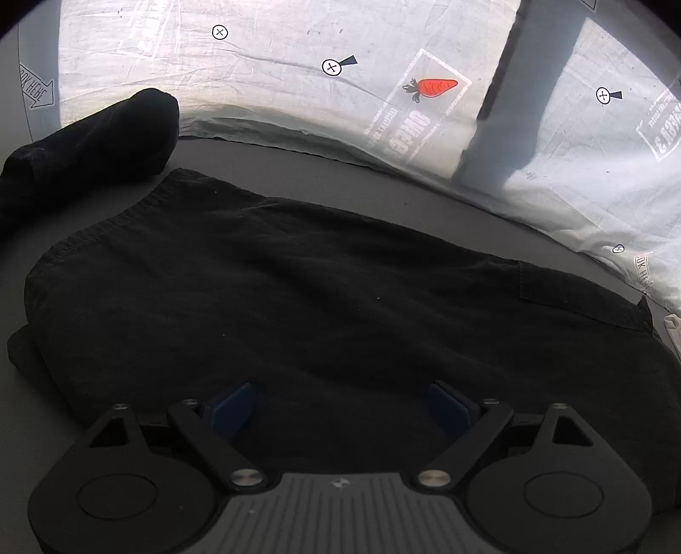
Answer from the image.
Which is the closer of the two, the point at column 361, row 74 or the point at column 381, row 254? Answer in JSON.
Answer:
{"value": "point at column 381, row 254"}
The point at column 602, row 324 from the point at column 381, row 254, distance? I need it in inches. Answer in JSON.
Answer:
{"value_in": 9.5}
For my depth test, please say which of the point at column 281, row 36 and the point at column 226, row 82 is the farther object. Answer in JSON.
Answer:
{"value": "point at column 226, row 82"}
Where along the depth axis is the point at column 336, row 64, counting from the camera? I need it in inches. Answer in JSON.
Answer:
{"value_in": 13.5}
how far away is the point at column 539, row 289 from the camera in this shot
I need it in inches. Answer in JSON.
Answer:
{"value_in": 9.9}
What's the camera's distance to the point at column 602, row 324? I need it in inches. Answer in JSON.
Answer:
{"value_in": 9.5}
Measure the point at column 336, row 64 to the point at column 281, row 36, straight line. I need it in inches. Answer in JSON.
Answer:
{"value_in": 3.8}
